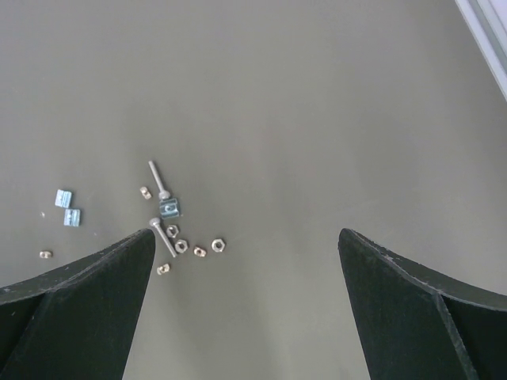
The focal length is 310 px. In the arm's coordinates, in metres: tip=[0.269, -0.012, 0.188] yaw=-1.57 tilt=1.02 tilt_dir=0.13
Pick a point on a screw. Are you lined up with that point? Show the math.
Screw: pixel (154, 222)
Where the gripper would land if it went straight down: (284, 234)
Offset right in the picture ≈ -0.143 m
Offset up in the picture ≈ 0.013 m
Picture right, in the arm's axes = (cos(yaw), sin(yaw)) = (cos(-1.57), sin(-1.57)) = (0.001, -1.000)
Picture up, in the arm's axes = (-sin(yaw), cos(yaw)) = (1.000, 0.001)
Move = offset right × picture right + offset up × picture up = -0.143 × (0.001, -1.000) + 0.013 × (1.000, 0.001) = (0.013, 0.143) m
Goal = tip + move = (0.269, -0.012) + (0.013, 0.143) = (0.282, 0.131) m
Length of the move = √(0.013² + 0.143²) = 0.144 m
Lined up (within 0.02 m)? 0.144 ≥ 0.02, so no
